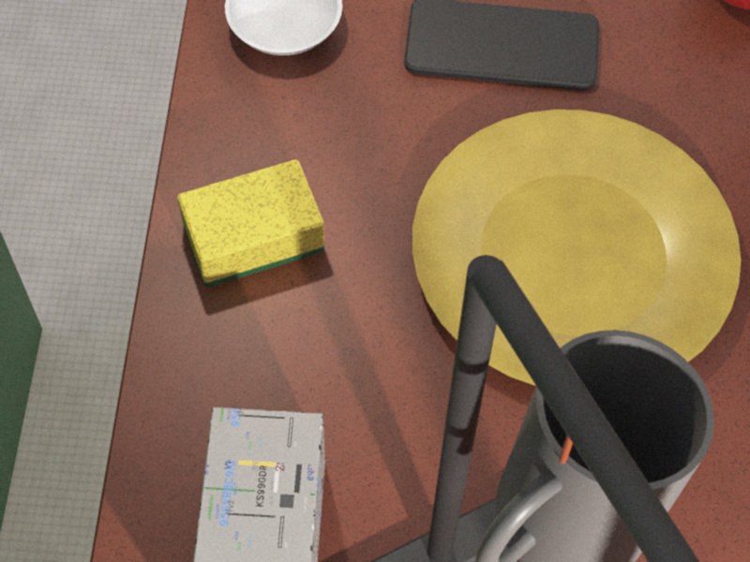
The camera sees the plate seen at (x=581, y=230) at a depth of 39.5 in.
The range from the camera to the mug seen at (x=646, y=423) is 25.9 in.
Measured in 3D, the distance from the mug seen at (x=646, y=423) to the phone seen at (x=502, y=44) is 19.2 in.
The photo places the point at (x=427, y=6) at a depth of 43.2 in.
The bowl seen at (x=283, y=23) appears at a camera distance of 43.0 in.
The point at (x=196, y=556) and the bowl seen at (x=283, y=23) are 18.0 in apart.
The photo places the phone seen at (x=502, y=44) at a depth of 42.5 in.
